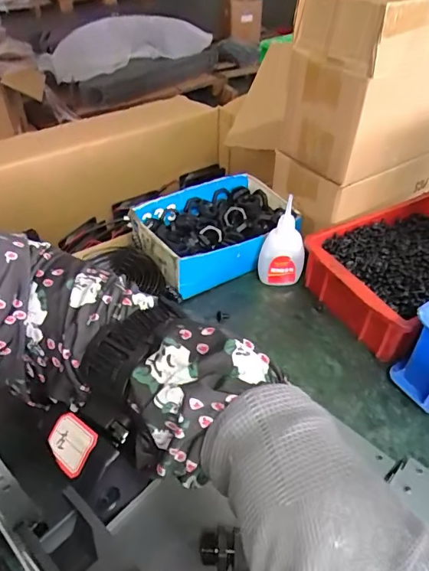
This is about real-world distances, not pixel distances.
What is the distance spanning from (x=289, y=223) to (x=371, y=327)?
0.399 feet

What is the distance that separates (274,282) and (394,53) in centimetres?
22.9

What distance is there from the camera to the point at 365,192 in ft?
1.47

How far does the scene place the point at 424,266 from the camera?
39.1 centimetres

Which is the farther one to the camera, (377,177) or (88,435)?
(377,177)

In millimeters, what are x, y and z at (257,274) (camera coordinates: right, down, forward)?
(46, -12, 461)

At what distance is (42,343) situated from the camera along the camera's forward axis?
0.25 meters

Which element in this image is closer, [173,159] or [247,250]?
[247,250]

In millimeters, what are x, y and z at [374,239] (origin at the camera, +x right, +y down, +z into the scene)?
(159, -46, 430)

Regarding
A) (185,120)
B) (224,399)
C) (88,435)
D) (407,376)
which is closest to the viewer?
(224,399)

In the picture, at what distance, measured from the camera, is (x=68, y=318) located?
0.24 meters

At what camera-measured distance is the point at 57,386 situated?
25.5 cm

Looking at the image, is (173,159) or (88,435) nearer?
(88,435)

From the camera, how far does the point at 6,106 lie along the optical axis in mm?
2160

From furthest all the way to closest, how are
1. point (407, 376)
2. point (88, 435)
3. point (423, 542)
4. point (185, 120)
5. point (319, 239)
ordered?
1. point (185, 120)
2. point (319, 239)
3. point (407, 376)
4. point (88, 435)
5. point (423, 542)

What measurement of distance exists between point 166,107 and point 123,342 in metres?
0.71

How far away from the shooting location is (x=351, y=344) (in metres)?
0.40

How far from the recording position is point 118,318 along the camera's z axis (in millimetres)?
237

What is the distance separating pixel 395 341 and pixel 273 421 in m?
0.24

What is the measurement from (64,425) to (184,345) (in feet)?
0.28

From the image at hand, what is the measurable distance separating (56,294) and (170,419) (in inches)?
4.32

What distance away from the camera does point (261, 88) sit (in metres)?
0.73

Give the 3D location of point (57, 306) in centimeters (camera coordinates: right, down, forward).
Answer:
(-9.1, 1.2, 25.1)
